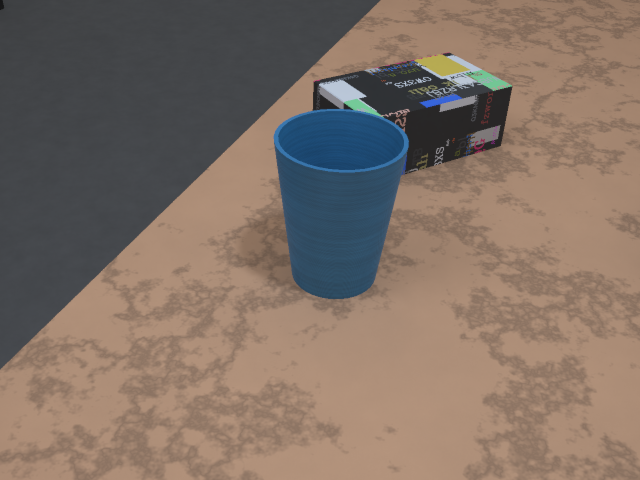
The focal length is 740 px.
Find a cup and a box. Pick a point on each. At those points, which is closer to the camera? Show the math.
Cup: at (338, 201), depth: about 46.9 cm
Box: at (426, 105), depth: about 64.8 cm
Comparison: 46.9 < 64.8
Closer to the camera: cup
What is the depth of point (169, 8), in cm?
333.4
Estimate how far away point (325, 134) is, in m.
0.531
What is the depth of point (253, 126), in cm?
74.5
